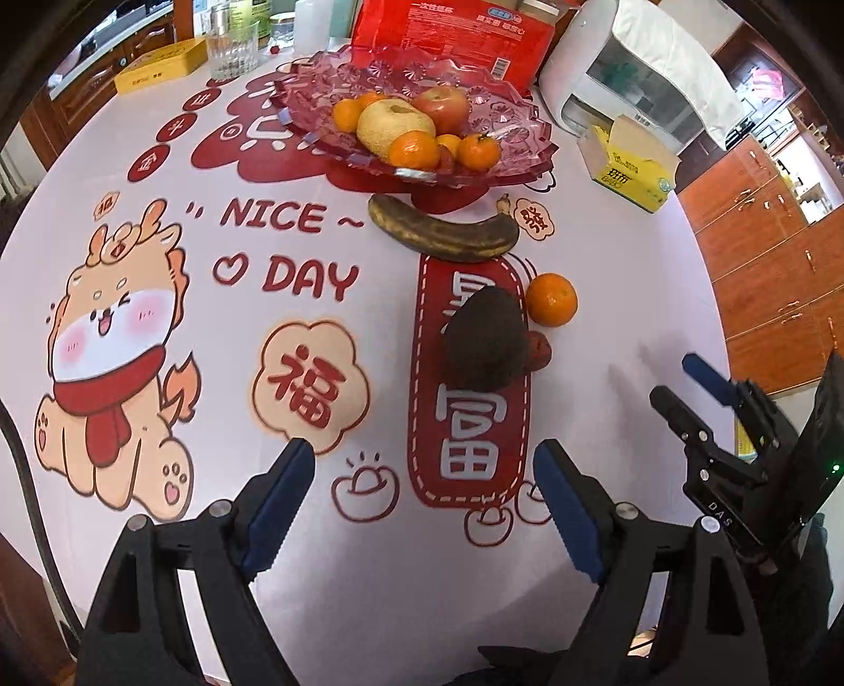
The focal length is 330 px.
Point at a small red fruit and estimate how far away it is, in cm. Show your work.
Pixel: (540, 350)
Edges: (539, 332), (539, 370)
Apparent span = 370 - 332 = 38 px
Actual span ≈ 2.8 cm
Depth = focal length * actual span / apparent span = 330 * 2.8 / 38 = 24.3 cm
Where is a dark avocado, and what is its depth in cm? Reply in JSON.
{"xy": [483, 340], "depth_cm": 19.0}
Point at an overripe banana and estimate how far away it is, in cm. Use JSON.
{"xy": [443, 232], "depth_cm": 22.9}
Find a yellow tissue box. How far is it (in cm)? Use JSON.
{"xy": [630, 169], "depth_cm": 32.0}
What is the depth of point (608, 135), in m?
0.330
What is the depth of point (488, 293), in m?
0.215
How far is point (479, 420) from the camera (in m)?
0.229
